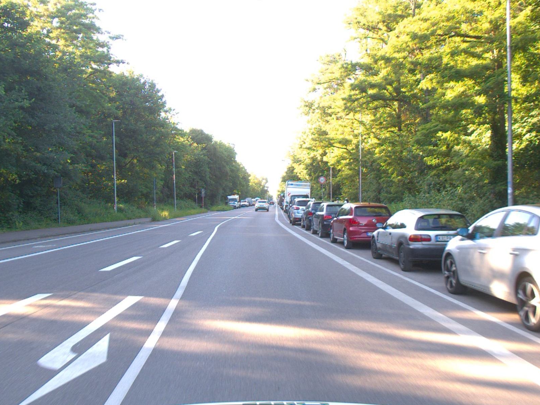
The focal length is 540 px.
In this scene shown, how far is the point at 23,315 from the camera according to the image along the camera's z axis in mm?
7182

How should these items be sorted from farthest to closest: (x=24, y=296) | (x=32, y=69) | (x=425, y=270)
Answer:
(x=32, y=69) > (x=425, y=270) > (x=24, y=296)

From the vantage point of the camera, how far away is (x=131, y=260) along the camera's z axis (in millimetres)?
13771

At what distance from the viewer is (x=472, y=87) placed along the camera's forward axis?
20.4m

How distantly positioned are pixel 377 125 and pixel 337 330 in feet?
113

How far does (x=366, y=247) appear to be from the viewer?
17778 mm

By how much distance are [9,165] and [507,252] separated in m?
27.6

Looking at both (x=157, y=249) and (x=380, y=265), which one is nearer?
(x=380, y=265)

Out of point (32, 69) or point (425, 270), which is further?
point (32, 69)

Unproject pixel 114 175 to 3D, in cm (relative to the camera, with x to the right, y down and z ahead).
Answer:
(-1630, -273, 5683)

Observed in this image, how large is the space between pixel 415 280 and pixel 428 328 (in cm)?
394

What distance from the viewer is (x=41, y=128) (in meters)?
31.3

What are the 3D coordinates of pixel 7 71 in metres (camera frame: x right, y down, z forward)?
(-14.23, -6.77, 29.17)

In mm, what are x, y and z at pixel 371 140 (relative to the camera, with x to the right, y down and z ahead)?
(8466, -4926, 45858)

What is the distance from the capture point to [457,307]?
801 centimetres

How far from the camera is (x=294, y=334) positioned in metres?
6.28

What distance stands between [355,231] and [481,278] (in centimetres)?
903

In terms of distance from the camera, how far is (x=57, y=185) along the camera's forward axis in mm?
36029

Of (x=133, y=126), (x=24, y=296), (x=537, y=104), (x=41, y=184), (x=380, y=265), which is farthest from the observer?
(x=133, y=126)

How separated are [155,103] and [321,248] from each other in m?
45.1

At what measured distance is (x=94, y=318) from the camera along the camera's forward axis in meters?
7.02

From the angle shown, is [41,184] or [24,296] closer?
[24,296]

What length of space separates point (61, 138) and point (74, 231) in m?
6.31
